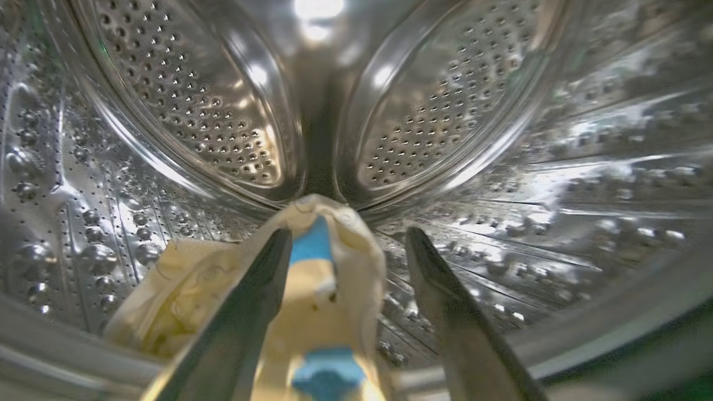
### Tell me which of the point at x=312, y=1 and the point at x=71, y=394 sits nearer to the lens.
The point at x=71, y=394.

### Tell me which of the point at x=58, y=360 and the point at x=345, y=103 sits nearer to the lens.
The point at x=58, y=360.

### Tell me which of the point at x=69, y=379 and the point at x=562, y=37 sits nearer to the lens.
The point at x=69, y=379.

